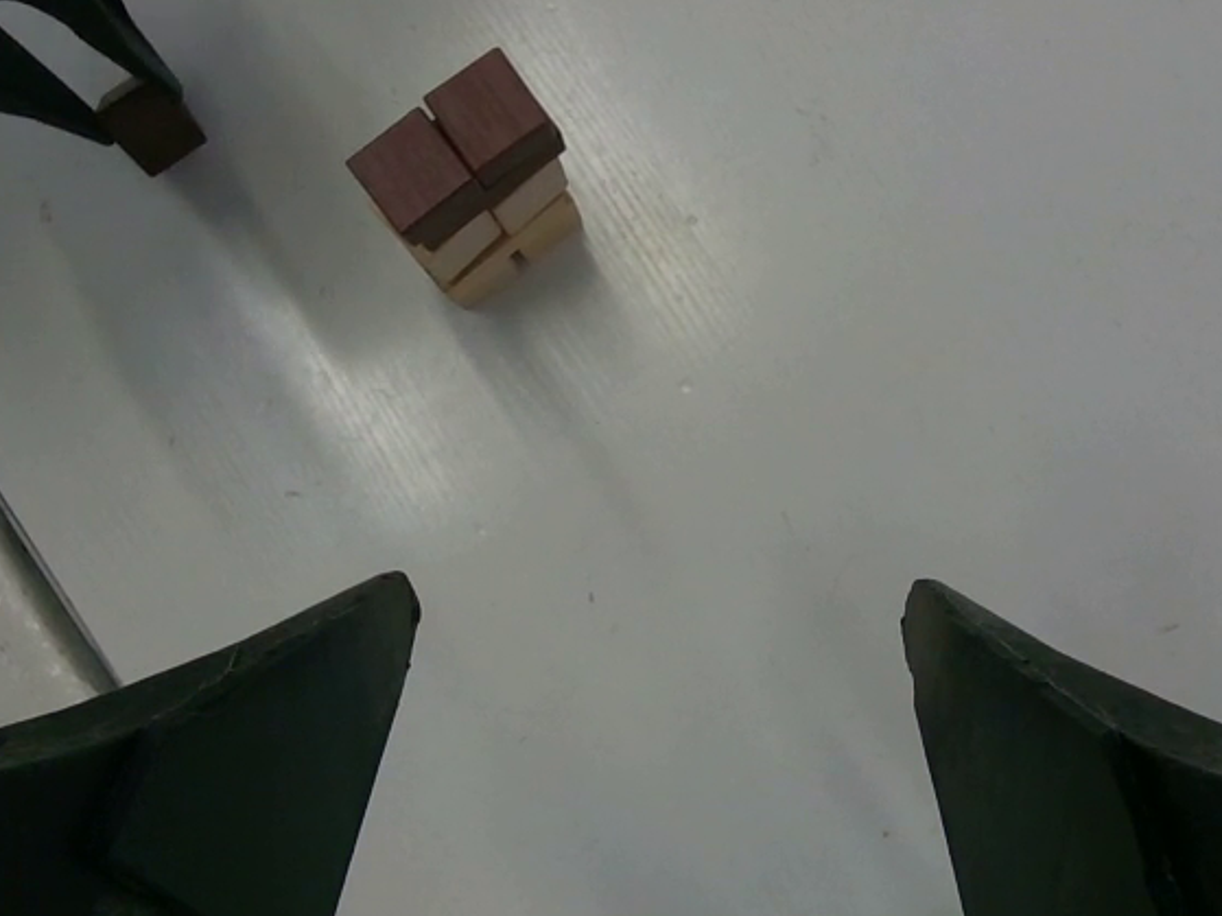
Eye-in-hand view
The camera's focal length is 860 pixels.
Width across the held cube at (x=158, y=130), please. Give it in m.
About 0.031 m

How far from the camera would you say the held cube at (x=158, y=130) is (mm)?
About 351 mm

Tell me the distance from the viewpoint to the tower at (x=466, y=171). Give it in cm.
About 26.7 cm

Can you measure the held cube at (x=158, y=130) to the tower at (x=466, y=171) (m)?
About 0.179 m

